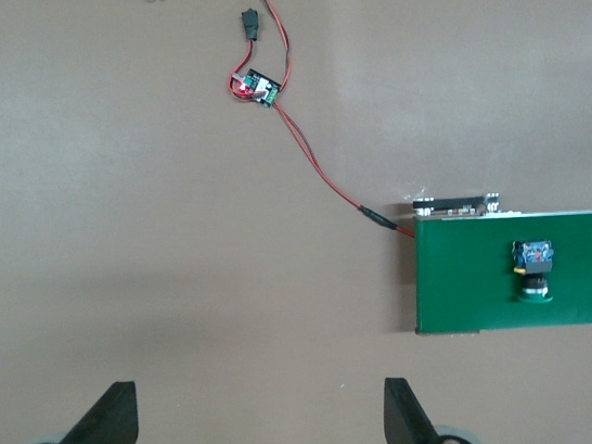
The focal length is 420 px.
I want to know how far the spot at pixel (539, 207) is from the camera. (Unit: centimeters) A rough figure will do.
60 centimeters.

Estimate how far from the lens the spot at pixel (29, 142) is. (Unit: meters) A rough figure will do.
0.59 meters.

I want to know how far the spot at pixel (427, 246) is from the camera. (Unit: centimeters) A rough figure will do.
54 centimeters.

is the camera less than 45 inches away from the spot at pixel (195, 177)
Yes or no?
Yes.

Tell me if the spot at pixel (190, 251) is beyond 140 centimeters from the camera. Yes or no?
No.

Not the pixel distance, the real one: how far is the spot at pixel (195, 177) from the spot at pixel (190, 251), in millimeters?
106 millimeters.

